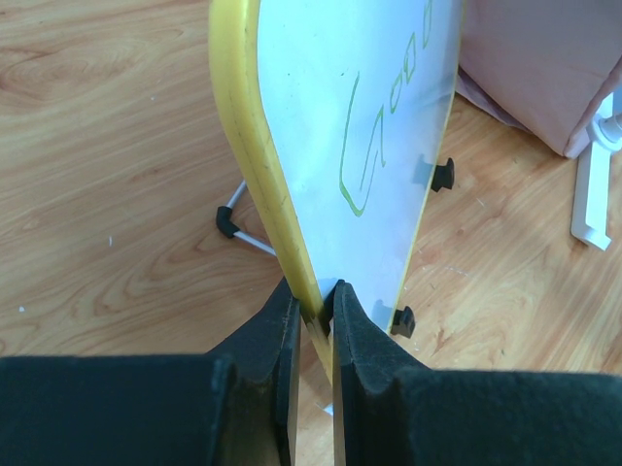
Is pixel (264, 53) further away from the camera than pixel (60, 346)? No
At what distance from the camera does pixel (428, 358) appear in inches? 13.2in
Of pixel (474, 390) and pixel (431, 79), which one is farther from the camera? Pixel (431, 79)
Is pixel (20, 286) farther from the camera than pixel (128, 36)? No
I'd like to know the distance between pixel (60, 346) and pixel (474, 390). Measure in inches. 10.8in
